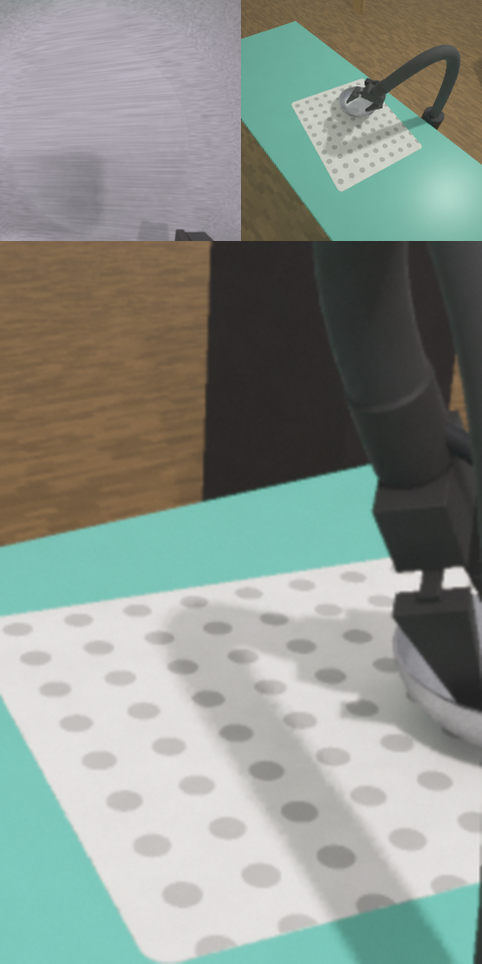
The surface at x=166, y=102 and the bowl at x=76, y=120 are thirty-three millimetres apart.
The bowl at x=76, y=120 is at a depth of one hundred thirty millimetres.
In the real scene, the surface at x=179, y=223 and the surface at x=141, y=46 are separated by sixty-one millimetres, point to point.
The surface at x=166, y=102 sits one hundred twenty-two millimetres from the camera.
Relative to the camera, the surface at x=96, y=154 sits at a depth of one hundred twenty-eight millimetres.
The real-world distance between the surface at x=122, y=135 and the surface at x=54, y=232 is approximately forty-six millimetres.
